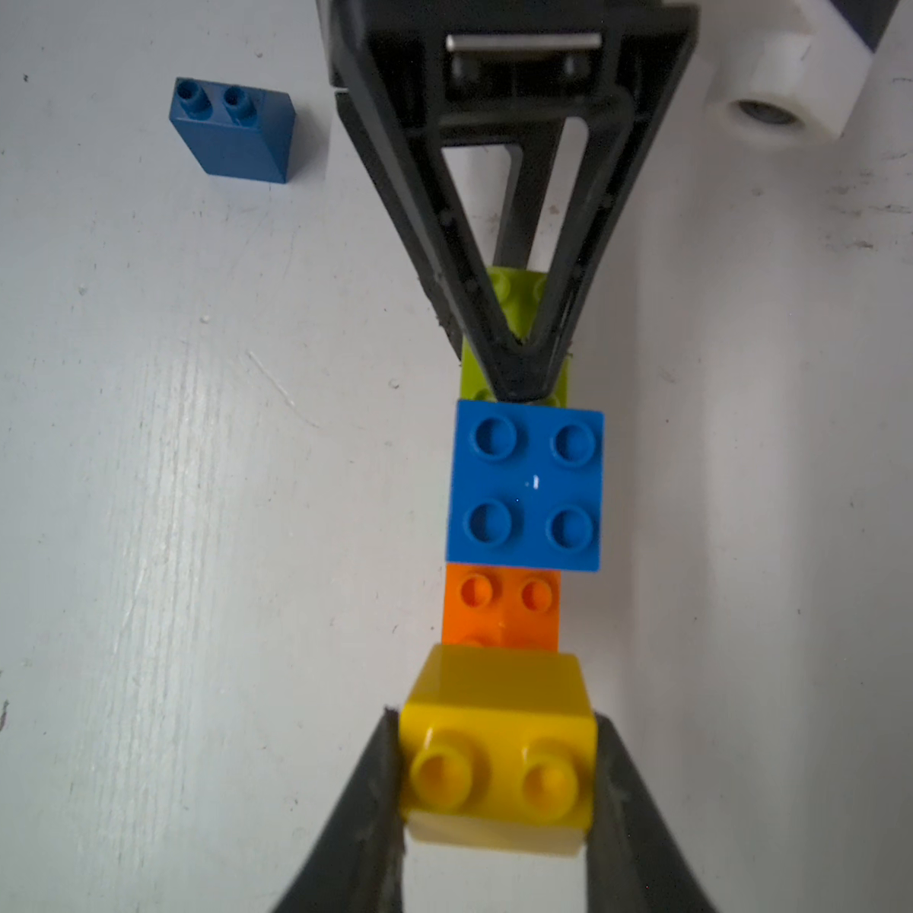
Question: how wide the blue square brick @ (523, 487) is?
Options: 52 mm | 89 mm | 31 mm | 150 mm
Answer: 31 mm

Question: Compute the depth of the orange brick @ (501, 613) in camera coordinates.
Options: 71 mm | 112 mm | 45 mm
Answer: 112 mm

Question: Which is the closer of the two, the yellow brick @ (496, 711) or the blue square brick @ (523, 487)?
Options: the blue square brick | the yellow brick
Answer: the yellow brick

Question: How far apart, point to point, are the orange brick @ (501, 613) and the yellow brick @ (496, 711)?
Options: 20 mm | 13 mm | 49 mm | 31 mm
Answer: 31 mm

